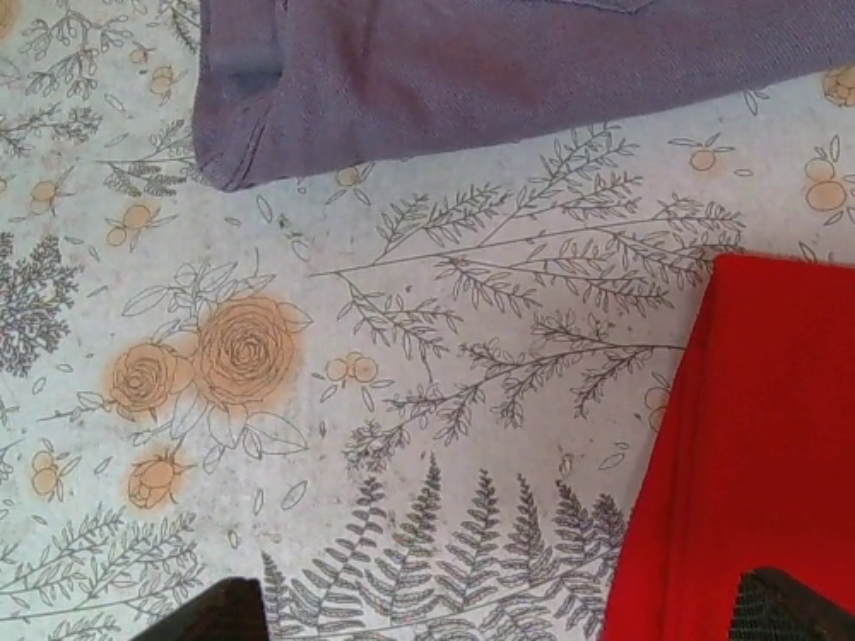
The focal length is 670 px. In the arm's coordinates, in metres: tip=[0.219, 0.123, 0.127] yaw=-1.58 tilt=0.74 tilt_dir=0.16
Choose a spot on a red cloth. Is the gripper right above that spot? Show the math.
Red cloth: at (843, 446)
Where the gripper would land: (557, 581)
Gap right in the image ≈ 0.086 m
Gap up in the image ≈ 0.037 m
Image right, in the arm's axes = (cos(yaw), sin(yaw)) = (cos(-1.58), sin(-1.58)) = (-0.009, -1.000)
Image up, in the arm's axes = (-sin(yaw), cos(yaw)) = (1.000, -0.009)
Move = gap right × image right + gap up × image up = 0.086 × (-0.009, -1.000) + 0.037 × (1.000, -0.009) = (0.036, -0.086) m
Goal = tip + move = (0.219, 0.123) + (0.036, -0.086) = (0.255, 0.037) m
Distance to move = √(0.036² + (-0.086)²) = 0.093 m
Lined up (within 0.02 m)? 0.093 ≥ 0.02, so no
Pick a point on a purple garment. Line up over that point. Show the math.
Purple garment: at (334, 69)
Where the gripper would land: (557, 581)
Gap right in the image ≈ -0.064 m
Gap up in the image ≈ 0.164 m
Image right, in the arm's axes = (cos(yaw), sin(yaw)) = (cos(-1.58), sin(-1.58)) = (-0.009, -1.000)
Image up, in the arm's axes = (-sin(yaw), cos(yaw)) = (1.000, -0.009)
Move = gap right × image right + gap up × image up = -0.064 × (-0.009, -1.000) + 0.164 × (1.000, -0.009) = (0.165, 0.063) m
Goal = tip + move = (0.219, 0.123) + (0.165, 0.063) = (0.384, 0.186) m
Distance to move = √(0.165² + 0.063²) = 0.177 m
Lined up before the move (within 0.02 m)? 0.177 ≥ 0.02, so no
